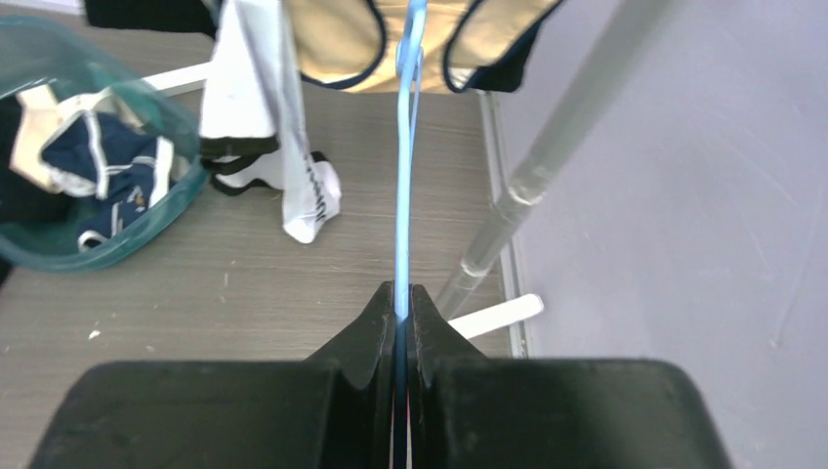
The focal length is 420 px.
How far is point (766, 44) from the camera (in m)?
0.326
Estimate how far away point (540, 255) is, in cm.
62.7
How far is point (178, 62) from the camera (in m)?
0.668
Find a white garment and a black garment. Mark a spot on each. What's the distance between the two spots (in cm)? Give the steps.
White garment: at (251, 105), depth ≈ 36.8 cm
Black garment: at (29, 204), depth ≈ 48.4 cm
Gap in the image plane ≈ 31.2 cm
Depth gap = 48.4 - 36.8 = 11.6 cm
Straight-line distance = sqrt(gap in the image plane^2 + depth gap^2) = sqrt(31.2^2 + 11.6^2) = 33.3 cm
